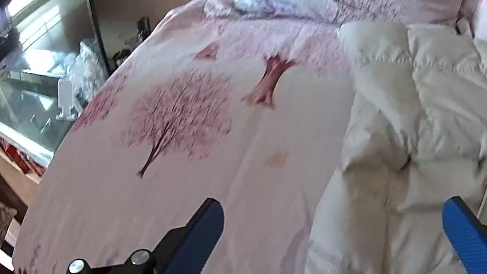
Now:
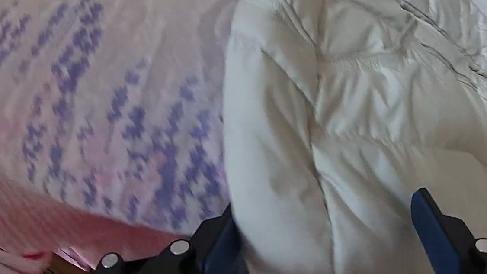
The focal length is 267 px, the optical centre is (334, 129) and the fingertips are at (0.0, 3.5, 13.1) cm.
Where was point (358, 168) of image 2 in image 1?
out of view
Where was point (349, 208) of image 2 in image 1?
out of view
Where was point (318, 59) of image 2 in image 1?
out of view
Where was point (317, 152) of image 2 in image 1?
out of view
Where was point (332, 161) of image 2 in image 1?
out of view
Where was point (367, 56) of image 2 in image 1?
[435, 273]
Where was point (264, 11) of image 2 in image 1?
out of view
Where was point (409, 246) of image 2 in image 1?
out of view
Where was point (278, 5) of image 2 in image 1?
out of view
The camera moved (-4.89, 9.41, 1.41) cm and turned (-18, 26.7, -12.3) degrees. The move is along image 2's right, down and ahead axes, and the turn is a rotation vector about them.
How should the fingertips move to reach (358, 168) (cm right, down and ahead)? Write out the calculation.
Same point in image 1: out of view, so can't triangulate
Depth by eye ~ 12.3 cm
Right of the camera = (x - centre x) * depth / focal length = (358 - 334) * 12.3 / 267 = 1.1 cm
Down from the camera = (y - centre y) * depth / focal length = (168 - 129) * 12.3 / 267 = 1.8 cm
Offset = (right, down, depth) - fingertips = (1.1, 1.8, 12.3) - (0.0, 3.5, 13.1) = (1.1, -1.7, -0.8) cm
Between the fingers? no
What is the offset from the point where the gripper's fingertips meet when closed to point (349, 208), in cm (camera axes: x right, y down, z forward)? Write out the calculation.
Same point in image 1: out of view, so can't triangulate
Depth by eye ~ 11.1 cm
Right of the camera = (x - centre x) * depth / focal length = (349 - 334) * 11.1 / 267 = 0.6 cm
Down from the camera = (y - centre y) * depth / focal length = (208 - 129) * 11.1 / 267 = 3.3 cm
Offset = (right, down, depth) - fingertips = (0.6, 3.3, 11.1) - (0.0, 3.5, 13.1) = (0.6, -0.2, -2.0) cm
Between the fingers? yes
